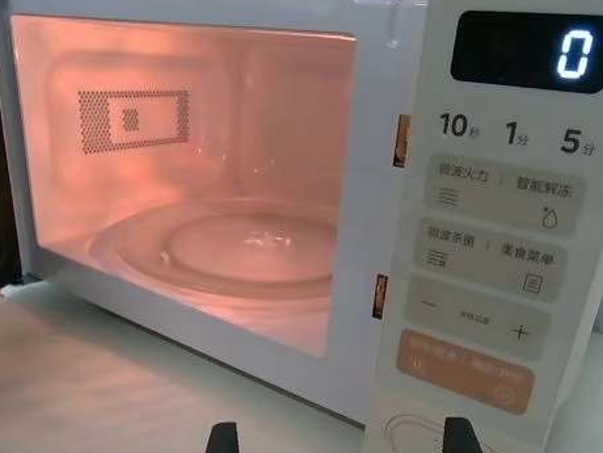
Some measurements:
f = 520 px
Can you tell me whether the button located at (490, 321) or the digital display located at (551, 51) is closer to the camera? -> digital display
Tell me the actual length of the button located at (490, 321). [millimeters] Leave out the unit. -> 59
